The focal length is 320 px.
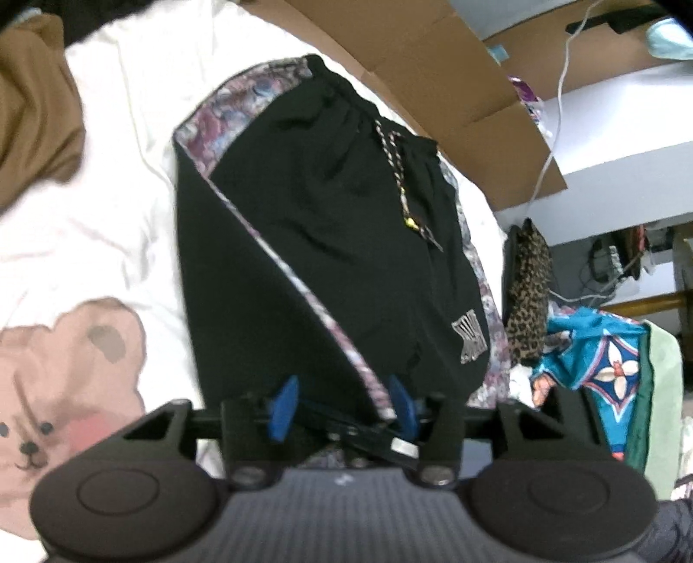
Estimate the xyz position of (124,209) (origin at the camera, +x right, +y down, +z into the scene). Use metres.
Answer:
(-0.171, -0.076, 0.201)

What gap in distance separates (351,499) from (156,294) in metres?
0.219

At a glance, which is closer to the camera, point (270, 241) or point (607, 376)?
point (270, 241)

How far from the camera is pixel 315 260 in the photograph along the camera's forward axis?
313 millimetres

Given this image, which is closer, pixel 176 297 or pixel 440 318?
pixel 176 297

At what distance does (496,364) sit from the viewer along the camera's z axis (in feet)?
1.759

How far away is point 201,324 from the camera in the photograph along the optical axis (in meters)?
0.218

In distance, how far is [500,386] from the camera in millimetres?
544

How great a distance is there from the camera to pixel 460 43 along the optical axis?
379 mm

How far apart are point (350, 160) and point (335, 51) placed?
0.303 meters

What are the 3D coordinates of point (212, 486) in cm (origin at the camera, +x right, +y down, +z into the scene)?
(-2.6, 3.6, 5.3)

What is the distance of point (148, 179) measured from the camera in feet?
0.711

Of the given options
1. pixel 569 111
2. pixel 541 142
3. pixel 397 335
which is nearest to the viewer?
pixel 397 335

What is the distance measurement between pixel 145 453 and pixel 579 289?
125.4cm

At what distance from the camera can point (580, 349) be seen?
0.606 metres

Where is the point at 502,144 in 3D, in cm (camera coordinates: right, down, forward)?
(31.8, -32.5, 53.0)

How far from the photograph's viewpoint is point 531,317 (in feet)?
1.884

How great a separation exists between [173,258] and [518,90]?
0.653 meters

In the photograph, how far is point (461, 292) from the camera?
1.604 feet

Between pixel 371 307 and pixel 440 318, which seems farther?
pixel 440 318

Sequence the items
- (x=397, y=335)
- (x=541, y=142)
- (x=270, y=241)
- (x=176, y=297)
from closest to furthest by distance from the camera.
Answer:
1. (x=176, y=297)
2. (x=270, y=241)
3. (x=397, y=335)
4. (x=541, y=142)

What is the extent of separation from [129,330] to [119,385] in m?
0.041
